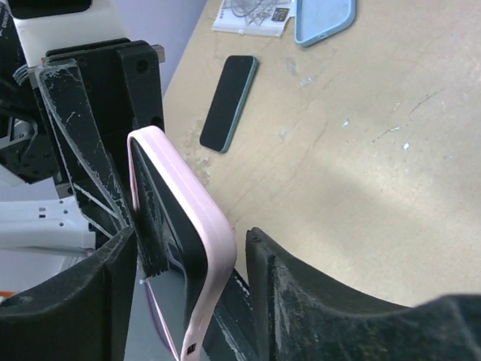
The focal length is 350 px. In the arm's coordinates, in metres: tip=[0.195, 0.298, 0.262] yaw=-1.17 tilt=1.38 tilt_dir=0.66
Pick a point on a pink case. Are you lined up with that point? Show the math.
Pink case: pixel (206, 233)
Where the gripper would land if lowered straight down: (191, 234)
Gap right in the picture ≈ 0.025 m
Gap up in the picture ≈ -0.007 m
Picture right, in the arm's axes = (cos(yaw), sin(yaw)) = (cos(-1.17), sin(-1.17)) = (0.390, -0.921)
Picture up, in the arm's axes = (-sin(yaw), cos(yaw)) = (0.921, 0.390)
Move = gap right × picture right + gap up × picture up = 0.025 × (0.390, -0.921) + (-0.007) × (0.921, 0.390) = (0.003, -0.026) m
Goal = tip + move = (0.195, 0.298) + (0.003, -0.026) = (0.198, 0.272) m
Length of the move = √(0.003² + (-0.026)²) = 0.026 m
Lined up (within 0.02 m)? 0.026 ≥ 0.02, so no
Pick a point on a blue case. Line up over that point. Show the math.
Blue case: pixel (325, 14)
Where the gripper would land if lowered straight down: (191, 234)
Gap right in the picture ≈ -0.041 m, ignoring height (the point only appears right of the landing spot because of the viewpoint)
Gap up in the picture ≈ 0.317 m
Picture right, in the arm's axes = (cos(yaw), sin(yaw)) = (cos(-1.17), sin(-1.17)) = (0.390, -0.921)
Picture up, in the arm's axes = (-sin(yaw), cos(yaw)) = (0.921, 0.390)
Move = gap right × picture right + gap up × picture up = -0.041 × (0.390, -0.921) + 0.317 × (0.921, 0.390) = (0.276, 0.161) m
Goal = tip + move = (0.195, 0.298) + (0.276, 0.161) = (0.471, 0.459) m
Length of the move = √(0.276² + 0.161²) = 0.320 m
Already lined up (within 0.02 m)? 0.320 ≥ 0.02, so no
